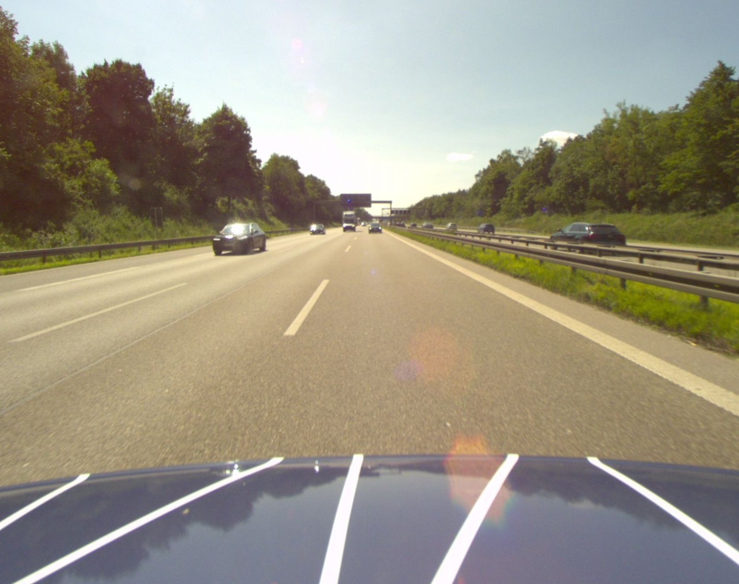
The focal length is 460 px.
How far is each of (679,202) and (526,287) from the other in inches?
1816

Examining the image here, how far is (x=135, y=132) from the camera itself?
43443mm

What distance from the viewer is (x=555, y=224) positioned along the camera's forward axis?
6575 cm

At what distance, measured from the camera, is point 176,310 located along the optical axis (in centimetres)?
906

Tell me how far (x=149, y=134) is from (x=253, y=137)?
14.7 meters

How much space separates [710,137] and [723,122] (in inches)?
95.6

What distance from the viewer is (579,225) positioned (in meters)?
58.3

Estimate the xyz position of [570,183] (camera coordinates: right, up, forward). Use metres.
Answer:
(29.54, 16.24, 66.73)

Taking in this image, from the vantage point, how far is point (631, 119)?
50.4m

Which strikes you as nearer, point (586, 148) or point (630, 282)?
point (630, 282)

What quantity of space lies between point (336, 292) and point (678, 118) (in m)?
54.3

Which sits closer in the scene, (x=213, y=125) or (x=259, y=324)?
(x=259, y=324)

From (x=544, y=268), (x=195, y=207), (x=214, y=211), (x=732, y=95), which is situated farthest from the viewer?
(x=214, y=211)

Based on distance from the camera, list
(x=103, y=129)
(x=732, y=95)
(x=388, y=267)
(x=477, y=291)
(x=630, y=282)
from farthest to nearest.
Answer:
(x=103, y=129)
(x=732, y=95)
(x=388, y=267)
(x=477, y=291)
(x=630, y=282)

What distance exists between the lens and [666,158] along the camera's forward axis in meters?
51.3

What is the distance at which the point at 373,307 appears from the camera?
29.4ft

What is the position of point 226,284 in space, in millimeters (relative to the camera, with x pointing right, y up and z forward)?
(-3986, 235, 12617)

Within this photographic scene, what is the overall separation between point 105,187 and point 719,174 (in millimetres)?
51796

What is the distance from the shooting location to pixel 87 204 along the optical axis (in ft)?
97.6

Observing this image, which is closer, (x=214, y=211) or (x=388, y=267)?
(x=388, y=267)

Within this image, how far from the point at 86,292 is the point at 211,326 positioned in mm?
6480

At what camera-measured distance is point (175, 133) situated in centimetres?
5552

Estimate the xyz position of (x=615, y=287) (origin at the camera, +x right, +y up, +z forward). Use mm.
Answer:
(4945, 131, 9454)
